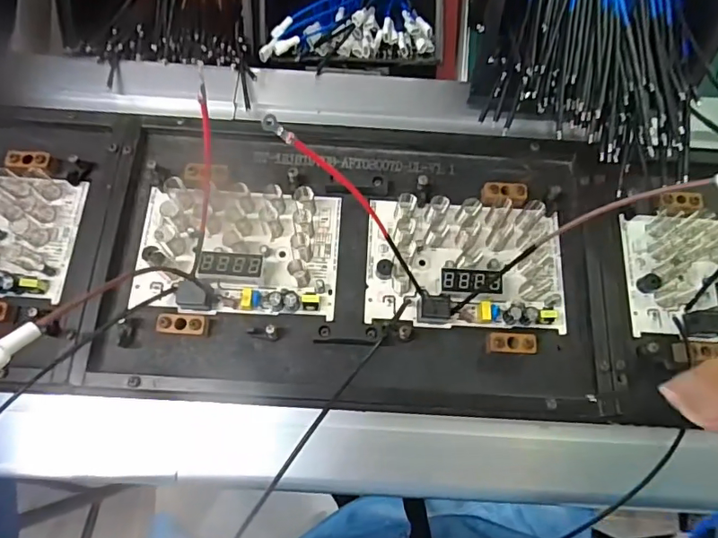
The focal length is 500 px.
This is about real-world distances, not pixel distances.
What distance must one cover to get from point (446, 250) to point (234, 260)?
0.474 feet

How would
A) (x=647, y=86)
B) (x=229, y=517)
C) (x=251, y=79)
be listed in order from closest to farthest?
(x=647, y=86) < (x=251, y=79) < (x=229, y=517)

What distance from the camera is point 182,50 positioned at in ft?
1.33

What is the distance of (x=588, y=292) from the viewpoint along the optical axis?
340mm

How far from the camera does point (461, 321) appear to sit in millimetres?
337

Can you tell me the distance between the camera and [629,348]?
33.2cm

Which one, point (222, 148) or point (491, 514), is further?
point (491, 514)

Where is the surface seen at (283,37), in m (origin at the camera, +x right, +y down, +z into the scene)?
(-0.063, -0.192, 0.415)

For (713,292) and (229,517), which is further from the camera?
(229,517)

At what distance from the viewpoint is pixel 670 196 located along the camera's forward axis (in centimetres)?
36.2

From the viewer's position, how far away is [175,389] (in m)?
0.31

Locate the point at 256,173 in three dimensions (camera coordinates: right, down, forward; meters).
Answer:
(-0.075, -0.070, 0.365)

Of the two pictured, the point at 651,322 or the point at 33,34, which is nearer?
the point at 651,322

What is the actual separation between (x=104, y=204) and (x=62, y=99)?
9.2 centimetres

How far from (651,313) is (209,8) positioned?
0.43 metres

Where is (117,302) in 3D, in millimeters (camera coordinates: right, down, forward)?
(-161, 23, 332)

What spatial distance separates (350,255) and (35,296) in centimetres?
21.1

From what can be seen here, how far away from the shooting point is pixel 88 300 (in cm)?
32.5

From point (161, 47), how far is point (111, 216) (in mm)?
154

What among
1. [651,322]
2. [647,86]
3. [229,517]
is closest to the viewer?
[647,86]

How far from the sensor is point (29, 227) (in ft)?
1.15

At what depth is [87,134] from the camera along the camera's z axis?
366mm

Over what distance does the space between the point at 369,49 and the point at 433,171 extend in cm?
12.7
